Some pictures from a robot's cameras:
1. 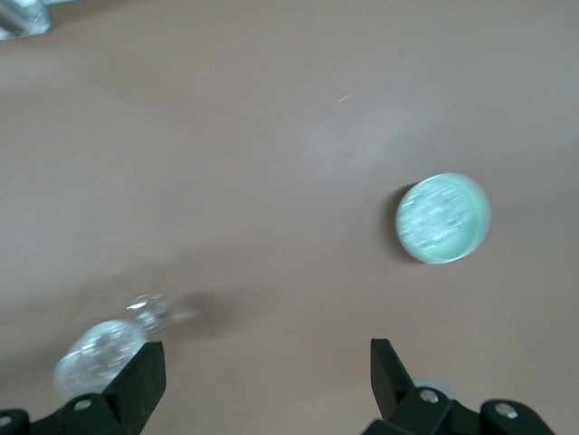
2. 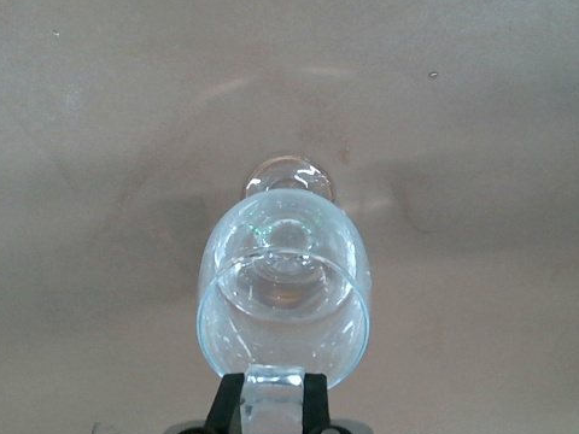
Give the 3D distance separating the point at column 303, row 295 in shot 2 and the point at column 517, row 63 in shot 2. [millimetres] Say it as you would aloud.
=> two hundred fifty-six millimetres
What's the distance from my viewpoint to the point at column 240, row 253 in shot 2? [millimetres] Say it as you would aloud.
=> one hundred seventy-eight millimetres
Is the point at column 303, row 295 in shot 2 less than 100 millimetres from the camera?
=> no
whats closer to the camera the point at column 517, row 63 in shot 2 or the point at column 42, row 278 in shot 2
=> the point at column 517, row 63 in shot 2
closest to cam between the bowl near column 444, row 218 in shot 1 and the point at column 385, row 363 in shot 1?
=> the point at column 385, row 363 in shot 1
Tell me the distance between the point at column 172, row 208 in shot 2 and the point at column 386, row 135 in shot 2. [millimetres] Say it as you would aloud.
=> one hundred seventy-two millimetres
